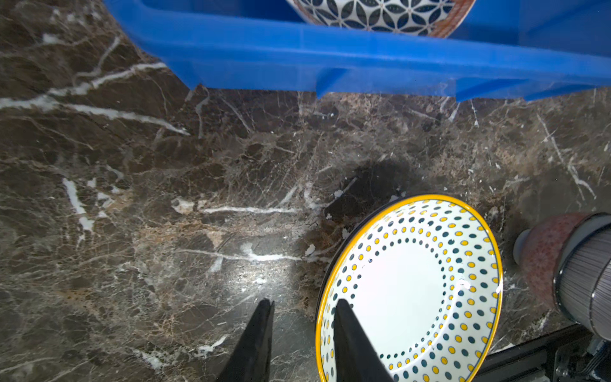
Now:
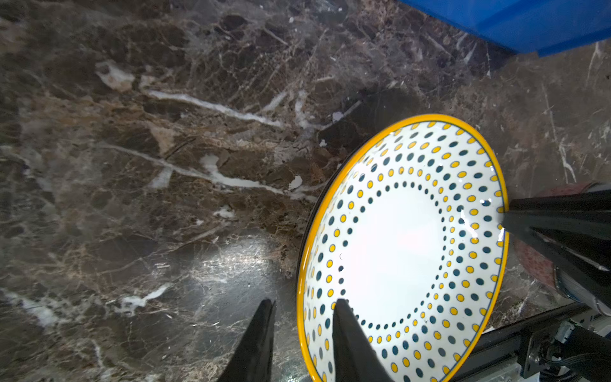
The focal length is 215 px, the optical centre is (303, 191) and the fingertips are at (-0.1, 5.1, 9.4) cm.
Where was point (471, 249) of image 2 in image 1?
[471, 284]
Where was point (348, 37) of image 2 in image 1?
[341, 132]
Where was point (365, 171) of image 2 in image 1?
[372, 232]
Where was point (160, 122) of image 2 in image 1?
[212, 228]
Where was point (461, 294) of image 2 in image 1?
[465, 324]
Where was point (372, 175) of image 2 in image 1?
[379, 234]
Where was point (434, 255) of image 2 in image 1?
[436, 292]
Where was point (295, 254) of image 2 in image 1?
[315, 302]
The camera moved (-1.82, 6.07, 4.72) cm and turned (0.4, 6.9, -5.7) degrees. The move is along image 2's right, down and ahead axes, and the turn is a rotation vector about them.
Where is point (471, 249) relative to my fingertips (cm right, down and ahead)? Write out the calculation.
Match in image 1: (471, 284)
Lens distortion: small
Without the rotation = (471, 284) rotated by (-0.4, -6.9, 5.7) degrees = (424, 292)
Shift in x = 424 - 471 = -47 px
Pixels from centre = 424 - 303 = 121 px
Depth = (focal length * move right - pixels from centre * move ahead) / shift = (215 * (-1.82) - 121 * 4.72) / (-47) = (-391.3 - 571.12) / (-47) = -962.42 / (-47) = 20.5 cm
Right of the camera ~ 16.2 cm
Down from the camera ~ 5.2 cm
Offset = (right, down, depth) - fingertips = (16.2, 5.2, 20.5) - (-0.1, 5.1, 9.4) = (16.3, 0.1, 11.1) cm
Is that point where the fingertips would close? no
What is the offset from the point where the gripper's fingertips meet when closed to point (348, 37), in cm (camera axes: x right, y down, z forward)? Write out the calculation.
Match in image 1: (341, 132)
Lens distortion: small
Without the rotation = (341, 132) rotated by (-0.4, -6.9, 5.7) degrees = (320, 137)
Shift in y = 137 - 37 = 100 px
Pixels from centre = 137 - 191 = -54 px
Depth = (focal length * move down - pixels from centre * move ahead) / shift = (215 * 6.07 - (-54) * 4.72) / 100 = (1305.05 - (-254.88)) / 100 = 1559.93 / 100 = 15.6 cm
Right of the camera ~ 3.3 cm
Down from the camera ~ -10.5 cm
Offset = (right, down, depth) - fingertips = (3.3, -10.5, 15.6) - (-0.1, 5.1, 9.4) = (3.4, -15.6, 6.2) cm
Is that point where the fingertips would close? no
